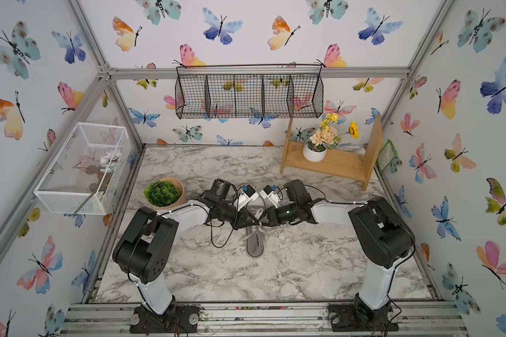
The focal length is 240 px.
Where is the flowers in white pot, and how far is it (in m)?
(326, 137), 0.922 m
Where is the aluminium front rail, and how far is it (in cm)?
(216, 320), 76.3 cm
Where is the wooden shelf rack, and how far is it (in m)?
(358, 165), 1.062 m
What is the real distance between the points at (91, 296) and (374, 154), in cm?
110.5
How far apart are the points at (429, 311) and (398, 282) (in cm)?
10.7
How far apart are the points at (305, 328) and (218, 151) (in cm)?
81.1
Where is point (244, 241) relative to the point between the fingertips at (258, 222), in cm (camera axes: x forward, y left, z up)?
3.1, 4.9, -7.8
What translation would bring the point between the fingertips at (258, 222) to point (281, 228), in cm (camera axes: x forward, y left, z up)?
7.8, -9.7, -4.1
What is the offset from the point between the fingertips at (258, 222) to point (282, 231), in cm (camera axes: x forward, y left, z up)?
7.1, -9.7, -5.2
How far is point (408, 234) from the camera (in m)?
0.520
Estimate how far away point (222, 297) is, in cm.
80.3
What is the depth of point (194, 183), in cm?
109.2
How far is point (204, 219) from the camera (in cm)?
67.5
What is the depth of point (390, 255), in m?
0.499
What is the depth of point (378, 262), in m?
0.516
